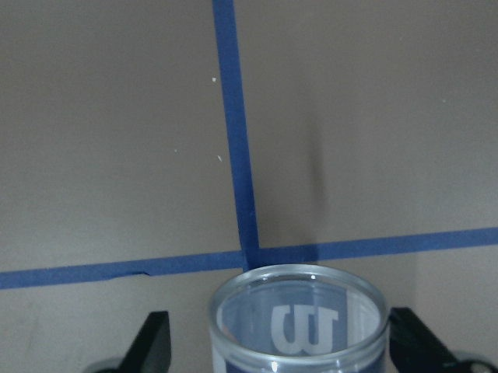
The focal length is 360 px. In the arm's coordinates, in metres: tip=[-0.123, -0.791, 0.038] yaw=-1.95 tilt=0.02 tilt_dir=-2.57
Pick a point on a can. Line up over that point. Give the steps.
Can: pixel (284, 318)
Where the gripper would land: (272, 288)
Gap right in the picture: about 0.006 m
Gap up in the picture: about -0.017 m
Picture right, in the arm's axes = (cos(yaw), sin(yaw)) = (cos(-1.95), sin(-1.95)) = (-0.370, -0.929)
Picture up, in the arm's axes = (-sin(yaw), cos(yaw)) = (0.929, -0.370)
Move = gap right * picture right + gap up * picture up = 0.006 * (-0.370, -0.929) + (-0.017) * (0.929, -0.370) = (-0.018, 0.001) m
New position = tip + move = (-0.123, -0.791) + (-0.018, 0.001) = (-0.141, -0.790) m
Distance to move = sqrt((-0.018)^2 + 0.001^2) = 0.018 m
Lined up to begin with (within 0.02 m)? 0.018 < 0.02, so yes
